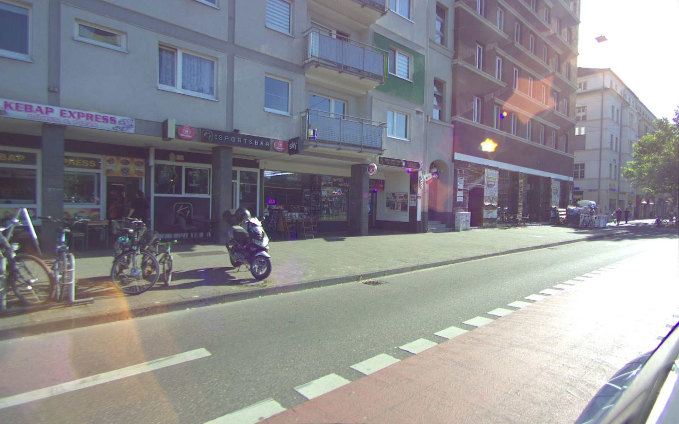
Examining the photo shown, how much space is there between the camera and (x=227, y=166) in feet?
37.8

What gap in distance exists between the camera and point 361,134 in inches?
544

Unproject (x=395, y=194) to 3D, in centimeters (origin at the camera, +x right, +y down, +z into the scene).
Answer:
(336, -70, 1929)

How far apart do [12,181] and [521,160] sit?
28.4 m

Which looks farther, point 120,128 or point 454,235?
point 454,235

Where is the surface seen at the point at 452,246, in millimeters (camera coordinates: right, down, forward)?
(4280, 1344, 12811)

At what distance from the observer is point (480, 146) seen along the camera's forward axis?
2149cm

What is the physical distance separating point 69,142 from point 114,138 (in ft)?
4.71

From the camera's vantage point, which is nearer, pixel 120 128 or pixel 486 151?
pixel 120 128

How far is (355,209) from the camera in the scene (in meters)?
15.9

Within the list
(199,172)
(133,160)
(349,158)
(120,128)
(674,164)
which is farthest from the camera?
(674,164)

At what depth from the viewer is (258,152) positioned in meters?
13.5

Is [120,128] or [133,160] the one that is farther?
[133,160]

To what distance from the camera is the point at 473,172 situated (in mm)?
20924

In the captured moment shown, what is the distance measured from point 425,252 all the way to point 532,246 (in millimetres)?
5947

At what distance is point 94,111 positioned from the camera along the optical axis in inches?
354

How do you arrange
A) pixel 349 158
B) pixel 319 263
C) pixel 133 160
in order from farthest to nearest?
pixel 349 158
pixel 133 160
pixel 319 263

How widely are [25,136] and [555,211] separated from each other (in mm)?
33825

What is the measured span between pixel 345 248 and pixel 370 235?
4.26 metres

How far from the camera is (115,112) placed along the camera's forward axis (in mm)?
9357

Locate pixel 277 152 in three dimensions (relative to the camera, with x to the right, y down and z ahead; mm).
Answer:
(-2195, -2023, 13277)

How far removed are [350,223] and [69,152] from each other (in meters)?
10.7

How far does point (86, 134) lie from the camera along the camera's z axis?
10293 millimetres
